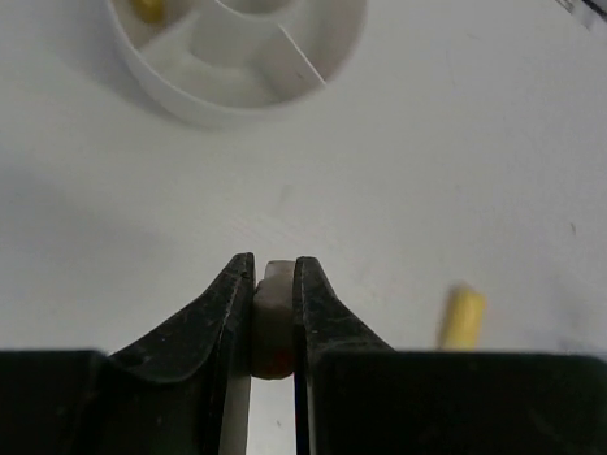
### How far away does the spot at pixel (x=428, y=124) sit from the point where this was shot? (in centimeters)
Somewhere near 41.6 centimeters.

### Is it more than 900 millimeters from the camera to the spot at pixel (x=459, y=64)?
no

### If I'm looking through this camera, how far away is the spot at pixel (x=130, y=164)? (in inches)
About 13.7 inches from the camera.

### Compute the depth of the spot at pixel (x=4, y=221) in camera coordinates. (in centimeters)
Its depth is about 32.6 centimeters.

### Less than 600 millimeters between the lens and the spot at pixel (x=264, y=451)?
yes

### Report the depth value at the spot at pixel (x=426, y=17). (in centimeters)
Roughly 41.3 centimeters from the viewpoint.

